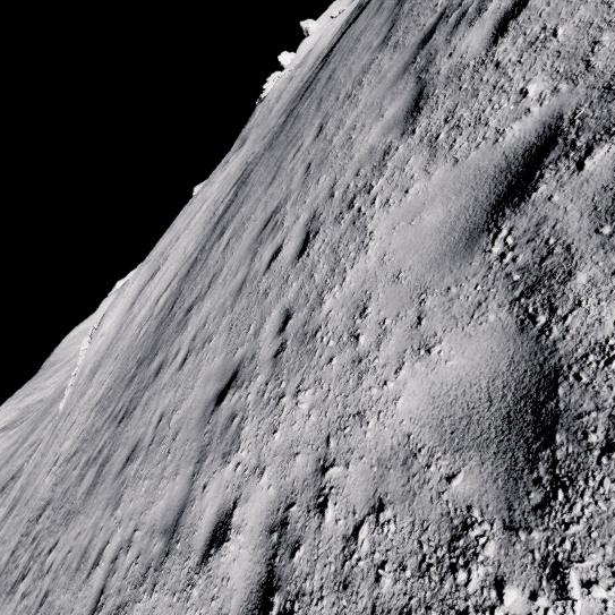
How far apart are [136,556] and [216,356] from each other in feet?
9.65

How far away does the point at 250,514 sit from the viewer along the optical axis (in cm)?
317

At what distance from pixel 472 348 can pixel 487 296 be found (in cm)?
36

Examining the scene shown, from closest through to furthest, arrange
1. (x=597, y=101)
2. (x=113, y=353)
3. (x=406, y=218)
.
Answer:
(x=597, y=101)
(x=406, y=218)
(x=113, y=353)

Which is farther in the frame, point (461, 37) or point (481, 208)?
point (461, 37)

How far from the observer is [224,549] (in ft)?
10.6

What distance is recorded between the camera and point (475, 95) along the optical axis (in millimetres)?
3605

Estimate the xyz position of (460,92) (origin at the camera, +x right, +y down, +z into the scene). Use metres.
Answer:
(1.57, -2.23, 3.86)

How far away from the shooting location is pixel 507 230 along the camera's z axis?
2.49 meters

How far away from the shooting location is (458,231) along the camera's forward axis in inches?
113

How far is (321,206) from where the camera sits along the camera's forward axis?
5554 millimetres

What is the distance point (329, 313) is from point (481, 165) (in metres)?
1.86

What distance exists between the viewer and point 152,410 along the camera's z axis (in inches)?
308

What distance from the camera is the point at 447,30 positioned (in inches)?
194

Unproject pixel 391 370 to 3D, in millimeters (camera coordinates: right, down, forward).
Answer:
(603, 463, 2695)

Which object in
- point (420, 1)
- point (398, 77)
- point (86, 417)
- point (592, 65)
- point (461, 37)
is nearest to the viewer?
point (592, 65)

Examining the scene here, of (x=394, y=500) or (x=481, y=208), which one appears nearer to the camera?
(x=394, y=500)

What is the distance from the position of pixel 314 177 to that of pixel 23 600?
12524 millimetres

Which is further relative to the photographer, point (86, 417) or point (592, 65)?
point (86, 417)

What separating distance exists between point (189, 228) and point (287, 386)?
2808cm

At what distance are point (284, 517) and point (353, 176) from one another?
4213 millimetres

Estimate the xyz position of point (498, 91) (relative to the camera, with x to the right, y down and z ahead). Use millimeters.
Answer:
(1691, -1928, 3334)

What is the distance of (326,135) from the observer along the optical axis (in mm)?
7400
